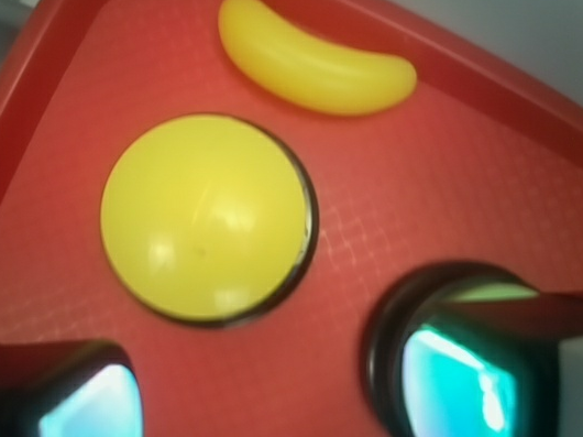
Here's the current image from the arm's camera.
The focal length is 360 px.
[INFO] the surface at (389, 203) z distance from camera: 16 cm
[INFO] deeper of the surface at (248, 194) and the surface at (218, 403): the surface at (218, 403)
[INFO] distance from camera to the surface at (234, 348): 15 cm
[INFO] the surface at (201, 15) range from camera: 16 cm
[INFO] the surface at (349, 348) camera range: 15 cm
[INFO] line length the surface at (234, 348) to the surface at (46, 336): 8 cm
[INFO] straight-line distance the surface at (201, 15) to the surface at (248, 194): 9 cm
